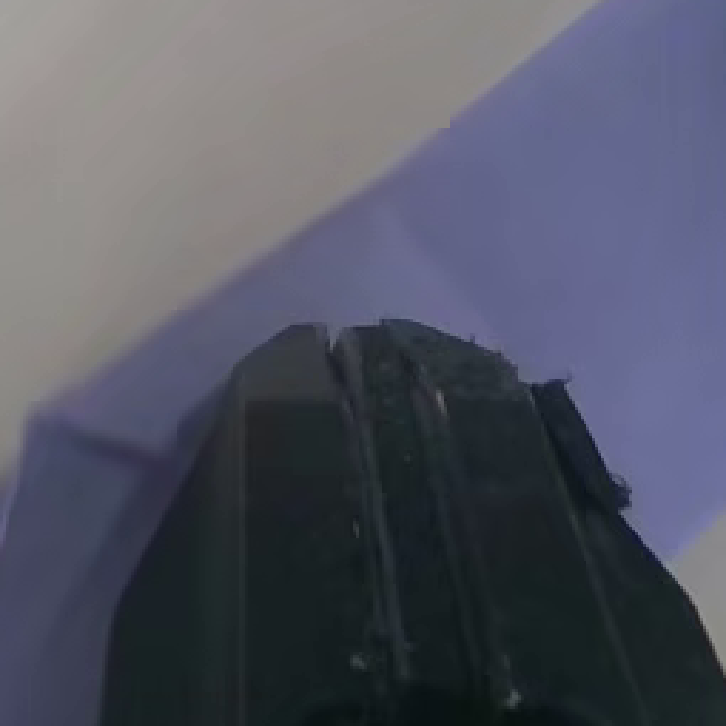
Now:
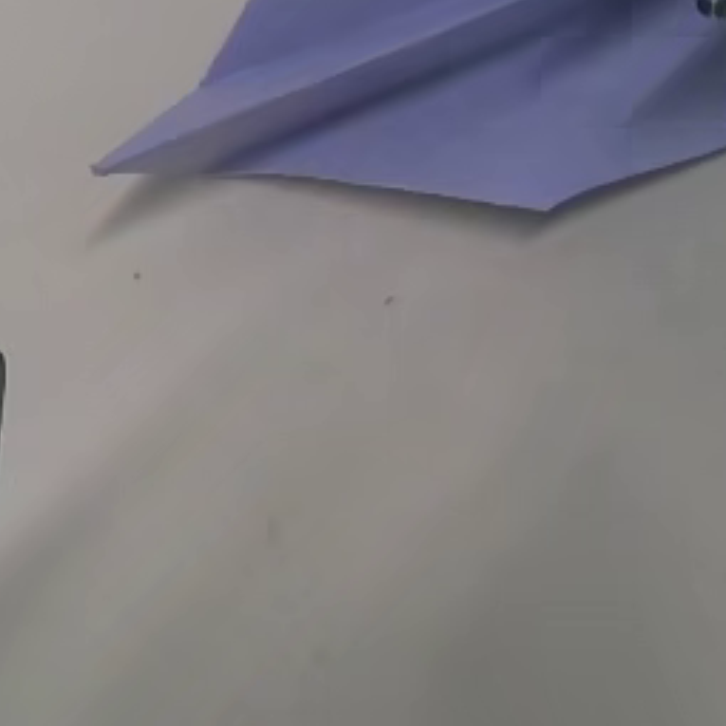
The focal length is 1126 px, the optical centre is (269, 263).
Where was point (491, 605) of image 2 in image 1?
out of view
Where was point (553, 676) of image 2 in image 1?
out of view
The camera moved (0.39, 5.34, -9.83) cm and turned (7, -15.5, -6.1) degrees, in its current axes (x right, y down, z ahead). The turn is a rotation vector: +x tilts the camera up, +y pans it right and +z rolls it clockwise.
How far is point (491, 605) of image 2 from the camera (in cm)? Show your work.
Same point in image 1: out of view, so can't triangulate
Depth by eye ≈ 15.8 cm
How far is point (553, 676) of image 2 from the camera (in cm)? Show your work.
Same point in image 1: out of view, so can't triangulate
Depth by eye ≈ 15.0 cm
